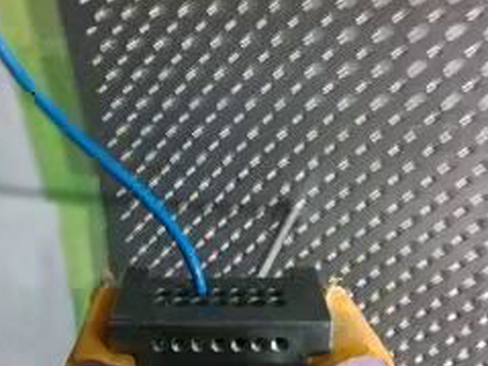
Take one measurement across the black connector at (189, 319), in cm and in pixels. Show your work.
True span ≈ 3.9 cm
Opposite edges: (111, 319), (329, 319)
Span in pixels = 329 - 111 = 218 px
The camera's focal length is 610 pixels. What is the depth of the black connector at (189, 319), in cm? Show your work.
Distance from the camera = focal length × true span / span in pixels = 610 × 3.9 / 218 = 10.9 cm
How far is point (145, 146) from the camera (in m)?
0.445
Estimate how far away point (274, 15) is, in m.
0.374
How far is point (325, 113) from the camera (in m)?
0.391
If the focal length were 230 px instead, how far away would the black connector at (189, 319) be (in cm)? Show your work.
Distance from the camera = focal length × true span / span in pixels = 230 × 3.9 / 218 = 4.1 cm
